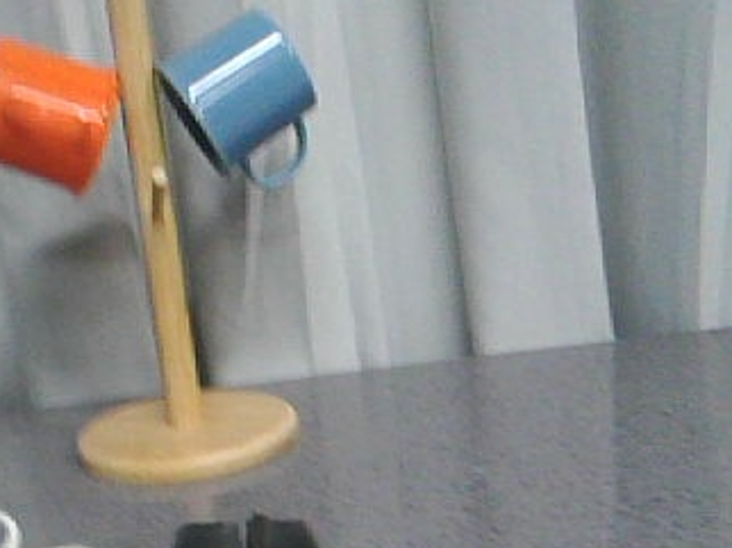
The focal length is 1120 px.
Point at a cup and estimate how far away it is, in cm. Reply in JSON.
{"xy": [237, 87], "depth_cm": 61.1}
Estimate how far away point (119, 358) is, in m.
0.788
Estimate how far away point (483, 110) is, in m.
0.733
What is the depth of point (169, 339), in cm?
66.6
